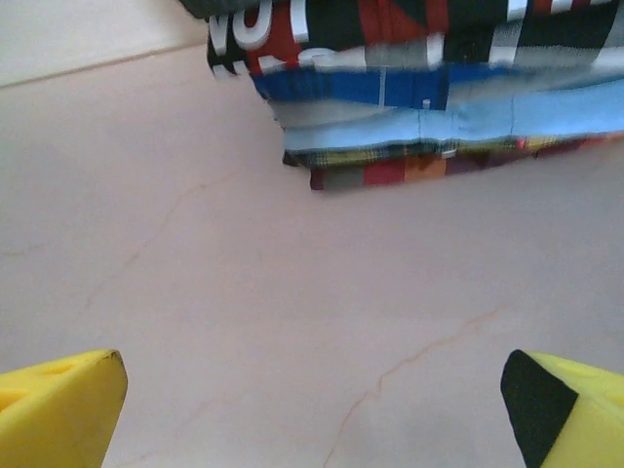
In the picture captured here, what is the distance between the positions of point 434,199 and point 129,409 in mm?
305

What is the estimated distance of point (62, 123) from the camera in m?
0.512

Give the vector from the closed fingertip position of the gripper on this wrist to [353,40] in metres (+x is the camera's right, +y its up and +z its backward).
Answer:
(0.023, 0.145, -0.125)

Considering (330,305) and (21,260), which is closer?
(330,305)

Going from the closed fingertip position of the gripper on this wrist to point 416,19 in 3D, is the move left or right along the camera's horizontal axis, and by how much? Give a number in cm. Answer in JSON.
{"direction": "right", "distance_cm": 5.5}

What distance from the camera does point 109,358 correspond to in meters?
0.089

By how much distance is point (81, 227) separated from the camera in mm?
417

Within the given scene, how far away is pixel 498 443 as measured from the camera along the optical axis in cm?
24.1

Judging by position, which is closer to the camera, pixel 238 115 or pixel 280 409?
pixel 280 409

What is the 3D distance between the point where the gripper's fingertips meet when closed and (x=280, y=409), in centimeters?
21.3

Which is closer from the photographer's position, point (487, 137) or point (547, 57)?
point (547, 57)

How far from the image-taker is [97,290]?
374 millimetres

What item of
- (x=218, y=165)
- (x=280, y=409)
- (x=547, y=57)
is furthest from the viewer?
(x=218, y=165)

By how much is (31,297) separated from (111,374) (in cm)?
38.7

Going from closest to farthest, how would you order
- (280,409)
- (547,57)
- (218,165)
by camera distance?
(547,57), (280,409), (218,165)

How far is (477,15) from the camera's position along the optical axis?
19.2 centimetres

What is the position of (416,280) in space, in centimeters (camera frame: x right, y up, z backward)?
(8.3, -3.6, -30.0)

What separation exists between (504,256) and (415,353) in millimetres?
100

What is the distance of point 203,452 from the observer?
0.283 meters

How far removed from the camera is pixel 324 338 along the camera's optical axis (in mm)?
298

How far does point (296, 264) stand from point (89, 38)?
448 mm

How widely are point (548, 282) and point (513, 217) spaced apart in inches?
2.20

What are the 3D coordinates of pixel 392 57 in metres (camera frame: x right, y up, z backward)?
(0.049, 0.106, -0.228)

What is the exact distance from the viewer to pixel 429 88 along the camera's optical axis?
253 mm

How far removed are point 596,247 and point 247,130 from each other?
335 mm

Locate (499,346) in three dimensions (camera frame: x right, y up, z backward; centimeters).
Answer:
(13.2, -7.8, -26.5)

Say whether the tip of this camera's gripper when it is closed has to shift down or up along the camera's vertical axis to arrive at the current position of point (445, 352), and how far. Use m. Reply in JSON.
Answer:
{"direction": "down", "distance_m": 0.051}
